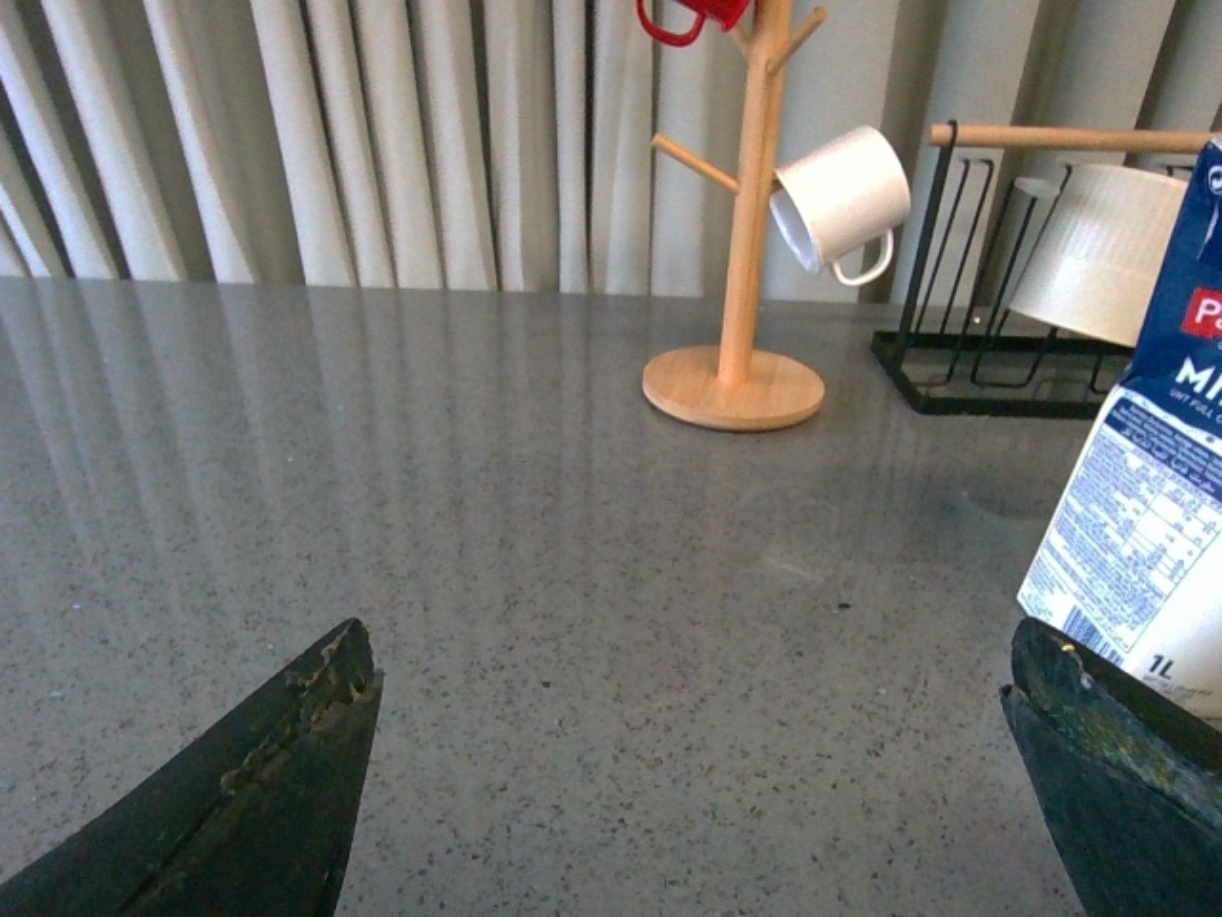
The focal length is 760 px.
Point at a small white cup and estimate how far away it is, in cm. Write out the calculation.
Position in the image: (842, 199)
Edges: (789, 244), (905, 182)
Size in pixels = √((905 − 789)² + (244 − 182)²) = 132 px
True size ≈ 8.3 cm
Depth = focal length × true size ÷ size in pixels = 760 × 8.3 ÷ 132 = 47.8 cm
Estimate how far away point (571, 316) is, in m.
0.688
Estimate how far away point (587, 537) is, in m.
0.386
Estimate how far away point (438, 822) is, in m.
0.244
